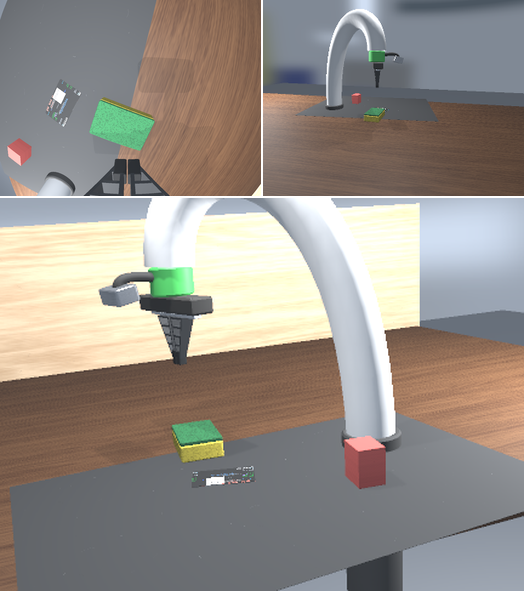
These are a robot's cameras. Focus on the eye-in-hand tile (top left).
how far r the fingers from the card @ (62, 102)
[a] 131mm [b] 192mm [c] 282mm [d] 89mm
-> [b] 192mm
Are the gripper fingertips closer than 600mm to the block @ (19, 151)?
[a] No [b] Yes
-> [b] Yes
From the tips of the fingers, how far forward along the approach axis is the sponge @ (121, 124)?
[a] 107mm [b] 56mm
-> [a] 107mm
The sponge @ (121, 124) - right of the hand or not?
[a] No [b] Yes
-> [a] No
